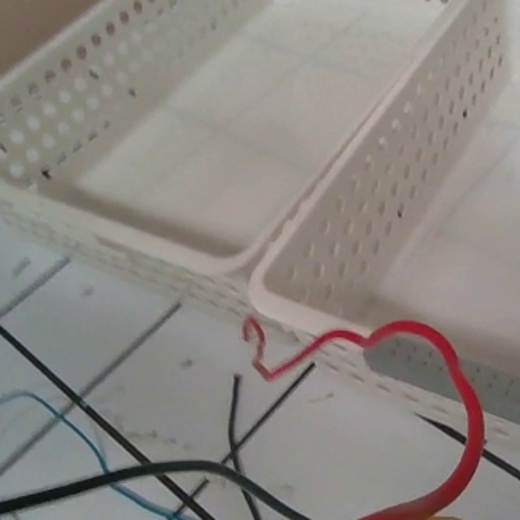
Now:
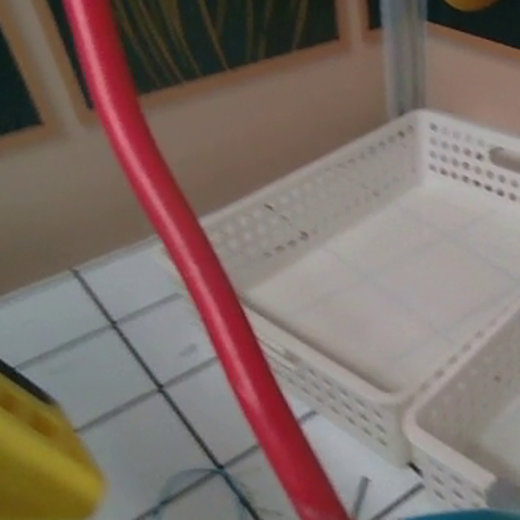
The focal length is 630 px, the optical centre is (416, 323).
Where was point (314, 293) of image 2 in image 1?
[159, 163]
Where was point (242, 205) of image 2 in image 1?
[24, 69]
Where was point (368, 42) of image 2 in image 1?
out of view
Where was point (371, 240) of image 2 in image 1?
[219, 85]
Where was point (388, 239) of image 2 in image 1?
[240, 78]
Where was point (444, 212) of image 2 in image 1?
[303, 30]
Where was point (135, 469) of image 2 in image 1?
out of view
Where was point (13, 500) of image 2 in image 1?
out of view
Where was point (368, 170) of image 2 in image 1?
out of view
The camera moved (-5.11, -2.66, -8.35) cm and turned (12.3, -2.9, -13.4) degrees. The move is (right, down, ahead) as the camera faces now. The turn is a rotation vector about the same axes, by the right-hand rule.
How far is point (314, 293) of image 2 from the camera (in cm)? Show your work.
Match in image 1: (159, 163)
Lens distortion: small
Corrected for the turn = (159, 163) rotated by (-12.3, 2.9, 13.4) degrees = (230, 254)
Parallax in x = 230 - 314 = -84 px
Pixels from centre = 230 - 416 = -186 px
Depth = (focal length * move right - pixels from centre * move ahead) / parallax = (630 * (-5.11) - (-186) * (-8.35)) / (-84) = (-3219.3 - 1553.1) / (-84) = -4772.4 / (-84) = 56.8 cm
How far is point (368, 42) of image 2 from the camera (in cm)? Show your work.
Match in image 1: out of view, so can't triangulate
Depth by eye ~ 79.3 cm
